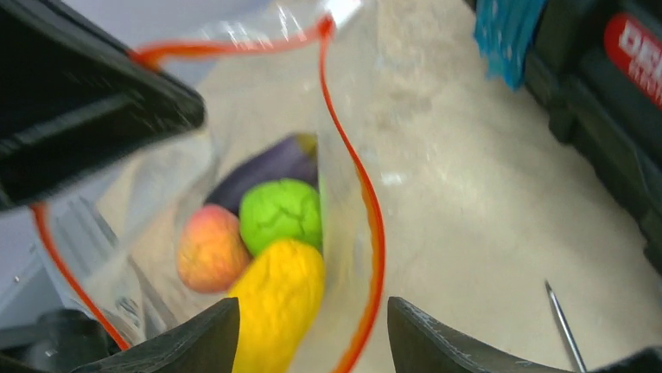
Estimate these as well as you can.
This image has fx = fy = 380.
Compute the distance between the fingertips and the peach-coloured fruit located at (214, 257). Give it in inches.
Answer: The Euclidean distance from the gripper fingertips to the peach-coloured fruit located at (214, 257) is 6.6 inches.
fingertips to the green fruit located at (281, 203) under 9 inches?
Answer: Yes.
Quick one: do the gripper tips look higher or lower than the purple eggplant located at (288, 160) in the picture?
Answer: The gripper tips are lower in the picture.
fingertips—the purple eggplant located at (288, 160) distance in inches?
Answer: From the fingertips, the distance to the purple eggplant comes to 7.4 inches.
